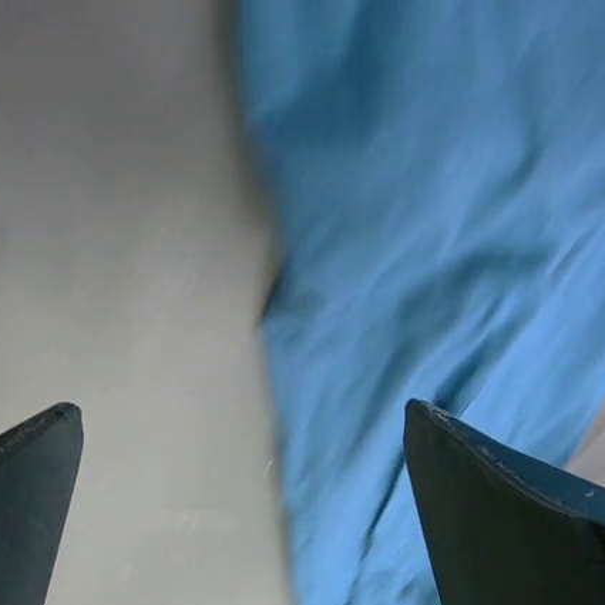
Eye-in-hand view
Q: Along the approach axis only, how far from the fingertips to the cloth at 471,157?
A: 3.6 inches
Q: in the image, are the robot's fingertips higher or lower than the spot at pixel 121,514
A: higher
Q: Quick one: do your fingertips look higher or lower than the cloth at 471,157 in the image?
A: lower
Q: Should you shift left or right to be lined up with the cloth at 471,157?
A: right
